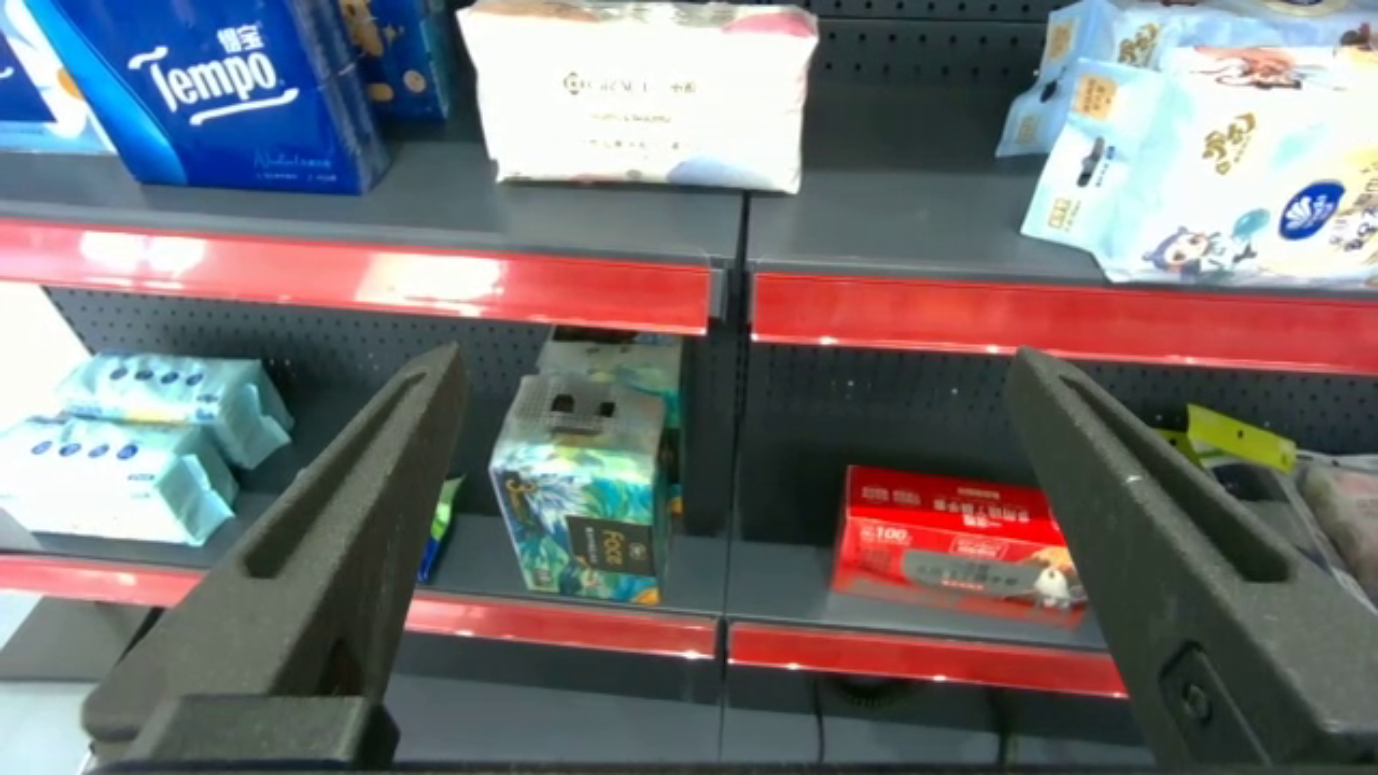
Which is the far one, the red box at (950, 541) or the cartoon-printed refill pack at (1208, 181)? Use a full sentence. Ranking the red box at (950, 541) and the cartoon-printed refill pack at (1208, 181) by depth, the farther comes out as the red box.
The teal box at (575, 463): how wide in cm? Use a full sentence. In reality, the teal box at (575, 463) is 13.6 cm wide.
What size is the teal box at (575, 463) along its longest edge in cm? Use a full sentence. Lengthwise, the teal box at (575, 463) comes in at around 20.5 cm.
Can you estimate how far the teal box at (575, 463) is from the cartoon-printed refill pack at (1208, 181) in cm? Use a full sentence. The teal box at (575, 463) lies at a distance from the cartoon-printed refill pack at (1208, 181) of about 43.8 cm.
